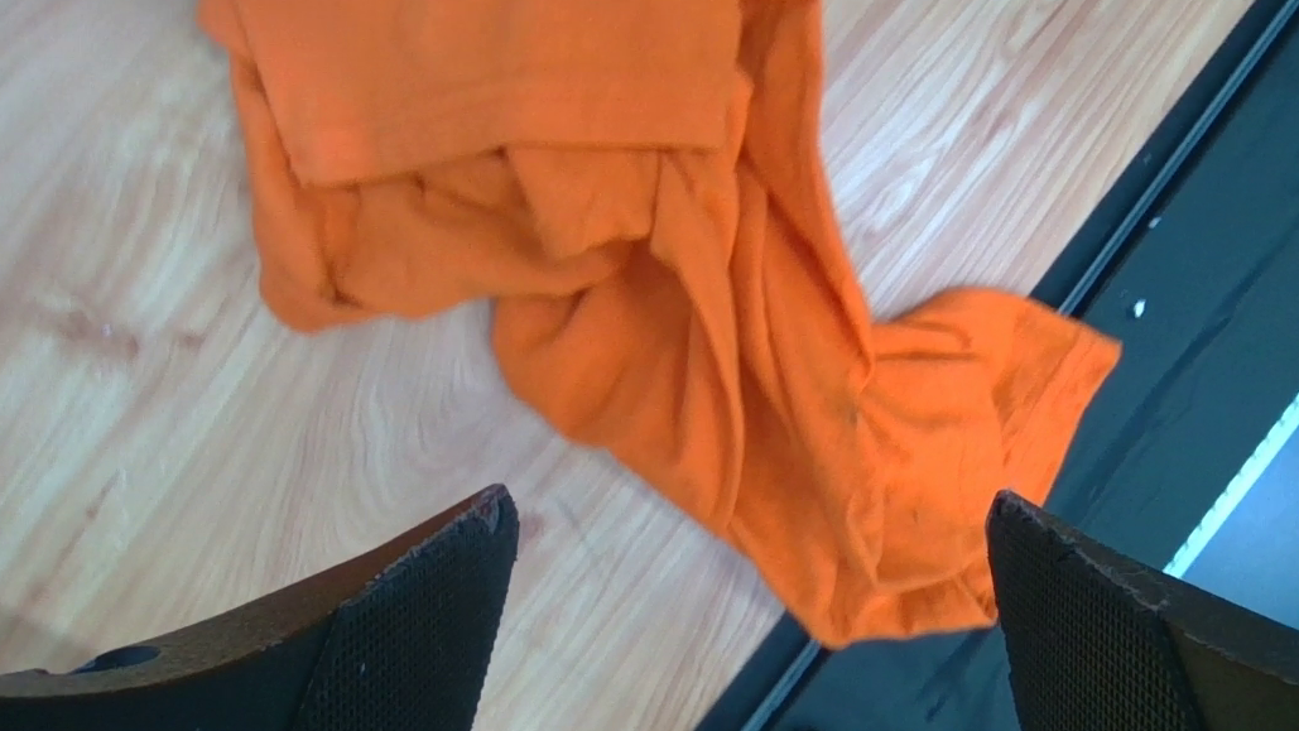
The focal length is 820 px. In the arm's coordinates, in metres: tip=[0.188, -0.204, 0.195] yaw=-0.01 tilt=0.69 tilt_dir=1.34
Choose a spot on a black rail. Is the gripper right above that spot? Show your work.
Black rail: at (1167, 416)
Where the gripper would land: (677, 373)
Offset right in the image ≈ 0.230 m
Offset up in the image ≈ -0.033 m
Image right, in the arm's axes = (cos(yaw), sin(yaw)) = (cos(-0.01), sin(-0.01)) = (1.000, -0.010)
Image up, in the arm's axes = (-sin(yaw), cos(yaw)) = (0.010, 1.000)
Move = offset right × image right + offset up × image up = 0.230 × (1.000, -0.010) + (-0.033) × (0.010, 1.000) = (0.230, -0.035) m
Goal = tip + move = (0.188, -0.204) + (0.230, -0.035) = (0.418, -0.239) m
Distance to move = √(0.230² + (-0.035)²) = 0.233 m
Lined up (within 0.02 m)? 0.233 ≥ 0.02, so no
